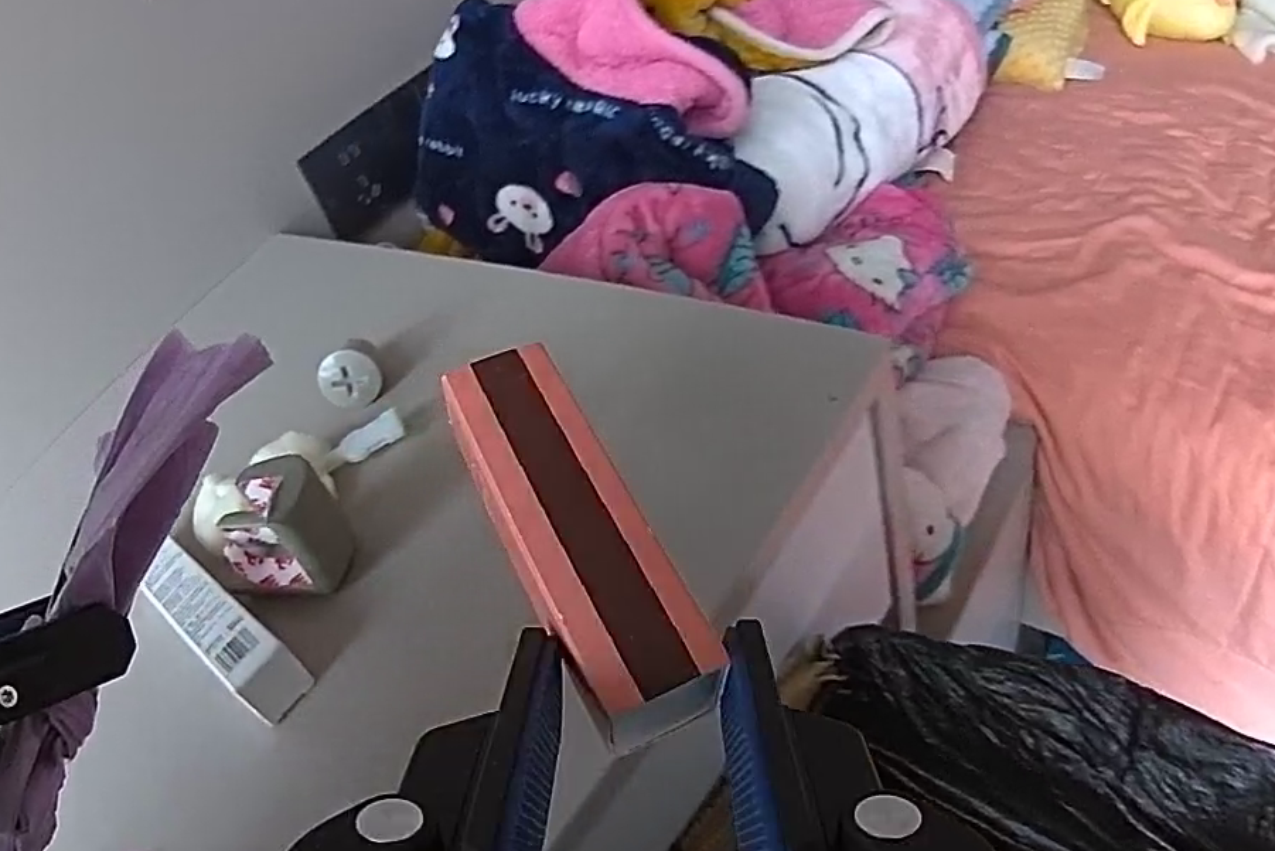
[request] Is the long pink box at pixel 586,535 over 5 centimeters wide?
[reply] no
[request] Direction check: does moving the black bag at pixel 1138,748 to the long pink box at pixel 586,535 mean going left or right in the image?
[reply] left
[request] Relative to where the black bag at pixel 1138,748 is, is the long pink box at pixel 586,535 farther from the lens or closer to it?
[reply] closer
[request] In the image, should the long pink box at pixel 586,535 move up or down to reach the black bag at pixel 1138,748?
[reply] down
